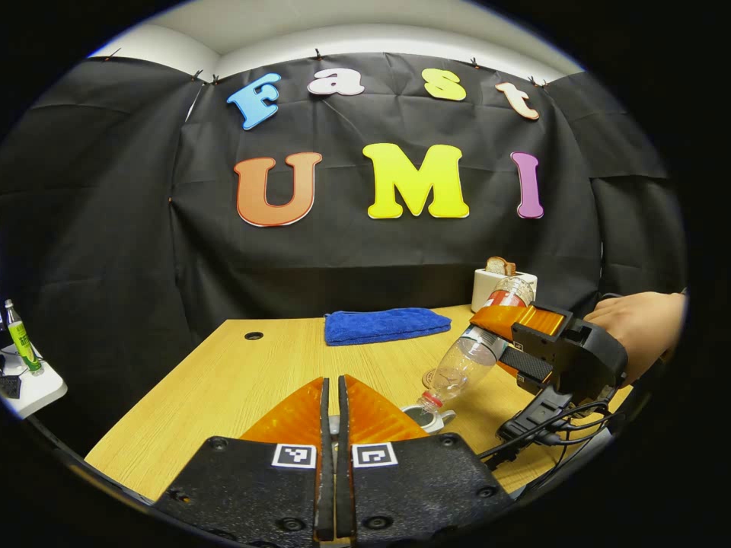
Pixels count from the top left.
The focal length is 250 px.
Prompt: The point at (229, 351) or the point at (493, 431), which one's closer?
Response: the point at (493, 431)

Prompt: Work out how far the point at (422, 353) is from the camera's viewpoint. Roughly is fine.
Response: 19 inches

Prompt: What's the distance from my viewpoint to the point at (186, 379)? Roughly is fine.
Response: 12 inches

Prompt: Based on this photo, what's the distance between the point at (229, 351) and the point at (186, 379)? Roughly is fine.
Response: 6 inches

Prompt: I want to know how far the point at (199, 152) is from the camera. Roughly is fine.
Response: 25 inches

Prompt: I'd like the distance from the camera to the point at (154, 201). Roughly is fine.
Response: 21 inches

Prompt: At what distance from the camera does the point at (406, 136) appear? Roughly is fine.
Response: 27 inches

